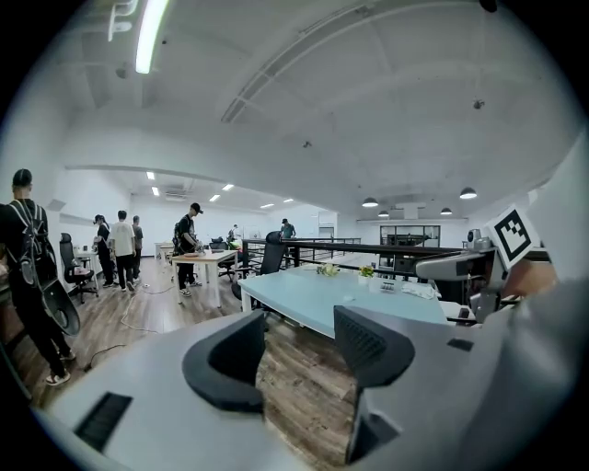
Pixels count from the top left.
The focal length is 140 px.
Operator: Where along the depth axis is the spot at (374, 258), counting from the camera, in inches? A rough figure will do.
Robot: 263 in
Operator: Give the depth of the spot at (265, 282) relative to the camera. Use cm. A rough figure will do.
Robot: 95 cm
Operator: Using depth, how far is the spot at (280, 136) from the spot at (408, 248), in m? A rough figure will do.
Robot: 3.31 m
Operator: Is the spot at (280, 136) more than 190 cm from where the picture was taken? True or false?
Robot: true
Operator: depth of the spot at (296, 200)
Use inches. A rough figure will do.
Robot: 148 in
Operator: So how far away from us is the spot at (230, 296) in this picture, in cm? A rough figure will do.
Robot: 224 cm
